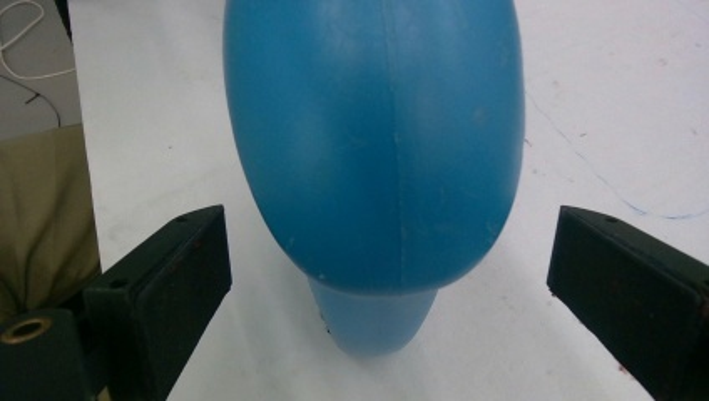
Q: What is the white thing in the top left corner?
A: Cord
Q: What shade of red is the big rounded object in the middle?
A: Blue
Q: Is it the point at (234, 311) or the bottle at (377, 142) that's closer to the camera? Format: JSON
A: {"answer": "bottle at (377, 142)"}
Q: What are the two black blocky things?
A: The gripper's jaws
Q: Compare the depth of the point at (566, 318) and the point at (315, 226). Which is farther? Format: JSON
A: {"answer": "point at (566, 318)"}
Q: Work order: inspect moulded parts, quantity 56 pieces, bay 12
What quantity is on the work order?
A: The work order lists 56 pieces.
